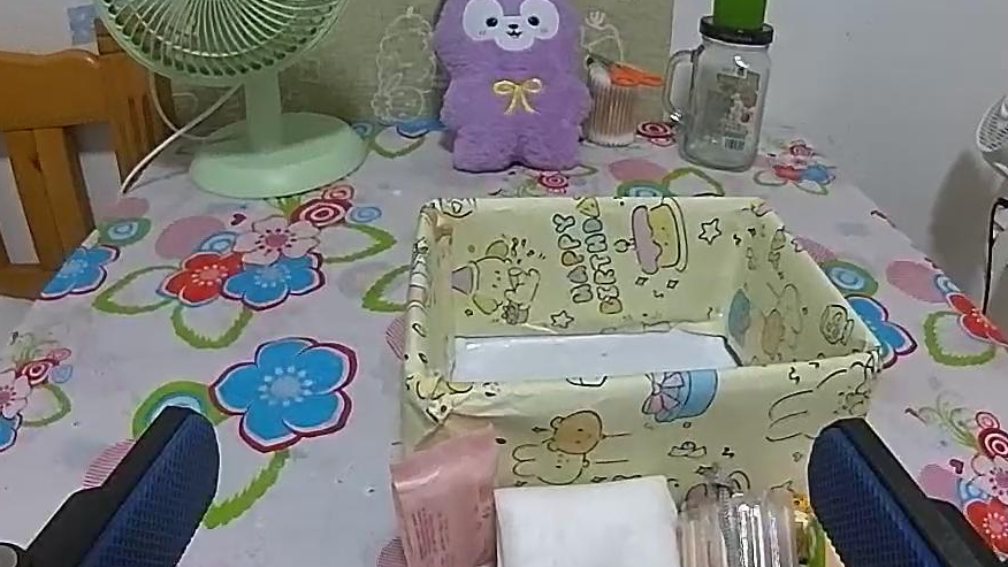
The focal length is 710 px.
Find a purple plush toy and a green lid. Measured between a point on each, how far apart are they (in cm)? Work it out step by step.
Purple plush toy: at (510, 62), depth ~ 63.4 cm
Green lid: at (740, 4), depth ~ 60.9 cm
Difference in the image plane ~ 21.8 cm
Depth difference = 63.4 - 60.9 = 2.5 cm
Distance = sqrt(difference in the image plane**2 + depth difference**2) = sqrt(21.8**2 + 2.5**2) = 21.9 cm
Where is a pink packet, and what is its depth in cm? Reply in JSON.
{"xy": [441, 511], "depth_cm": 23.8}
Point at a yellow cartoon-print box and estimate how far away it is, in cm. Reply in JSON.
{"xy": [625, 314], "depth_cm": 40.7}
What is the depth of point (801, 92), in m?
0.797
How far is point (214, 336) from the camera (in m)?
0.418
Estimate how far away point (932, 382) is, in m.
0.386
